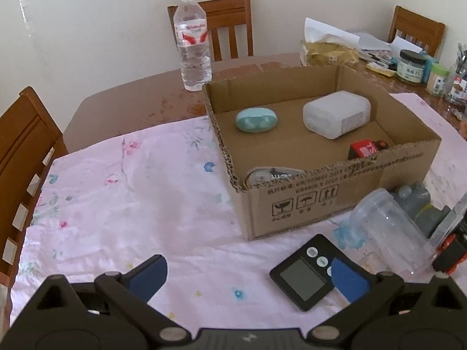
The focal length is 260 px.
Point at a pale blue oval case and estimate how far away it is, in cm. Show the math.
Location: (255, 119)
Opposite edges: (235, 119), (277, 119)
Span in pixels = 277 − 235 = 42 px
Actual span ≈ 5.9 cm
Depth = focal length × actual span / span in pixels = 260 × 5.9 / 42 = 36.5 cm
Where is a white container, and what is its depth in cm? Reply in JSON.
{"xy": [340, 112], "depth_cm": 31.0}
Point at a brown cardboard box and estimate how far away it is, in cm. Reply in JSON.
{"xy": [332, 184], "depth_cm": 23.0}
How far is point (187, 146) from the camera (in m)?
0.37
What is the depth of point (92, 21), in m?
0.84
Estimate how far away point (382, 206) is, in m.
0.22
